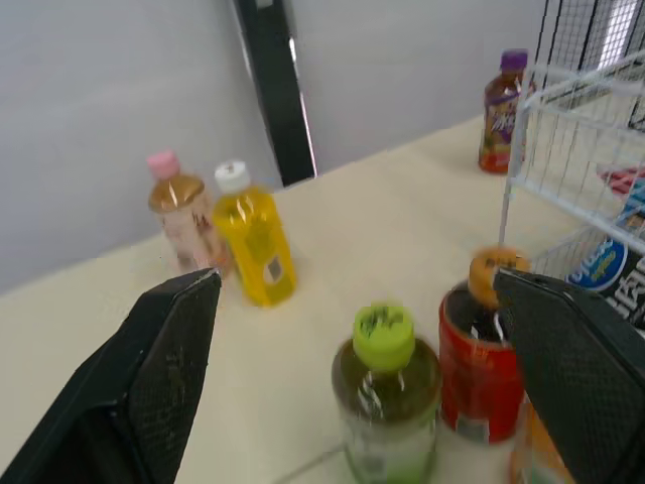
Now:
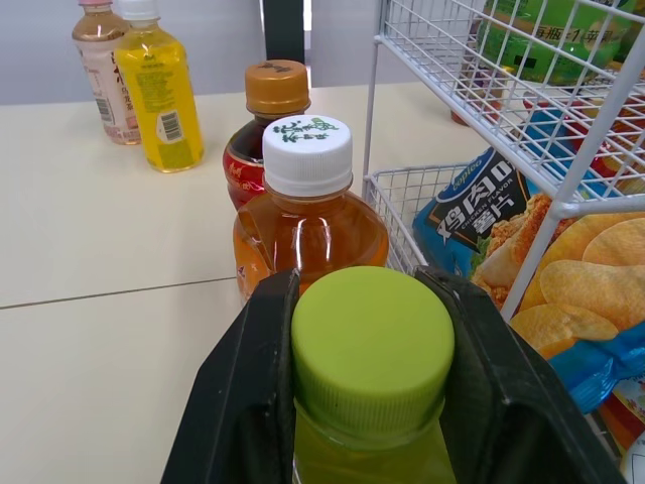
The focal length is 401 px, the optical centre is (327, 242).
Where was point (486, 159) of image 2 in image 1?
[620, 254]
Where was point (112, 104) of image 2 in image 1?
[196, 256]
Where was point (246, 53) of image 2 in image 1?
[244, 141]
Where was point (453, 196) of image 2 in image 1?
[589, 286]
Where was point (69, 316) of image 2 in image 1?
out of view
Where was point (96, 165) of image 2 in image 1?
hidden
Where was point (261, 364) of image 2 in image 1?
on the gripper
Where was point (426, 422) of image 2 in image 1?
on the gripper
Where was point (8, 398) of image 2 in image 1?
out of view
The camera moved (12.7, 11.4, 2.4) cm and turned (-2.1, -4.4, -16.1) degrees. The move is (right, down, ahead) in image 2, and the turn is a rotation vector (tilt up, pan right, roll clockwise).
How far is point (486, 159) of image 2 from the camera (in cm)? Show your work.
In image 1: (620, 254)
Lens distortion: small
Without the rotation = (620, 254) rotated by (2.1, 4.4, 16.1) degrees = (654, 330)
Shift in y = 330 − 159 = 171 px
Pixels from centre = 330 − 242 = 88 px
Depth = (focal length × move down − pixels from centre × move ahead) ÷ shift = (401 × 11.4 − 88 × 2.4) ÷ 171 = (4571.4 − 211.2) ÷ 171 = 4360.2 ÷ 171 = 25.5 cm
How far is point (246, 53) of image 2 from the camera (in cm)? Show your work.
In image 1: (244, 141)
Lens distortion: small
Without the rotation = (244, 141) rotated by (2.1, 4.4, 16.1) degrees = (308, 112)
Shift in x = 308 − 246 = 62 px
Pixels from centre = 308 − 327 = -19 px
Depth = (focal length × move right − pixels from centre × move ahead) ÷ shift = (401 × 12.7 − (-19) × 2.4) ÷ 62 = (5092.7 − (-45.6)) ÷ 62 = 5138.3 ÷ 62 = 82.9 cm
